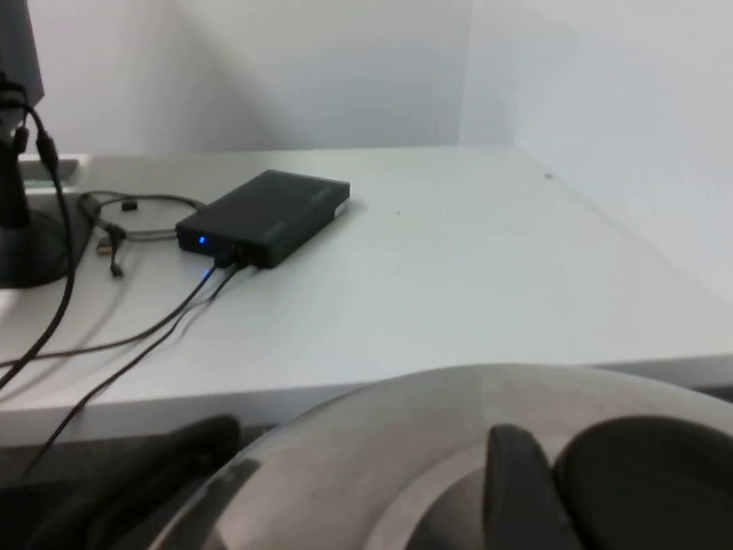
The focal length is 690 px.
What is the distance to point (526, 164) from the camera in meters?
0.951

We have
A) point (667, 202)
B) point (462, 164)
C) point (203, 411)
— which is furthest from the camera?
point (462, 164)

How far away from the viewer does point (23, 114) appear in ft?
2.294

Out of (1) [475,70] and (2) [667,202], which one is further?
(1) [475,70]

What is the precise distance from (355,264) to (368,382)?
191 millimetres

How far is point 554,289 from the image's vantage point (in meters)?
0.646

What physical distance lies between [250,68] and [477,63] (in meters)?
0.349

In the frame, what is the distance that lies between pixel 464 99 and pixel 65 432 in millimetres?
856

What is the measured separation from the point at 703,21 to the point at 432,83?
1.749ft

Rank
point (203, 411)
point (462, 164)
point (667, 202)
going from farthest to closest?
1. point (462, 164)
2. point (667, 202)
3. point (203, 411)

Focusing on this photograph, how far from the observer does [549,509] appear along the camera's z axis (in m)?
0.088

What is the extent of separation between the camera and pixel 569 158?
0.875 metres

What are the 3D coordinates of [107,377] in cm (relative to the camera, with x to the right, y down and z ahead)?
(-18.9, 6.4, 51.4)

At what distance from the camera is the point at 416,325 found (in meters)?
0.587

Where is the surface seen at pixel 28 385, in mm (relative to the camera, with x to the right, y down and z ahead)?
(-242, 69, 505)

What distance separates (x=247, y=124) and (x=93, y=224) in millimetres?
402

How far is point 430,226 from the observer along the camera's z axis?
2.520ft

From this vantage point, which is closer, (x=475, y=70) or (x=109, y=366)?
(x=109, y=366)

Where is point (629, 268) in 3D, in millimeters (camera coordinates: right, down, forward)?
(259, -21, 684)

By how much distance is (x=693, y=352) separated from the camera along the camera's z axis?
0.559m

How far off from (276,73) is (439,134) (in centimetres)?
28.6

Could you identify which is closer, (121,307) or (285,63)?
(121,307)

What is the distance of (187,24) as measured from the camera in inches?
39.22
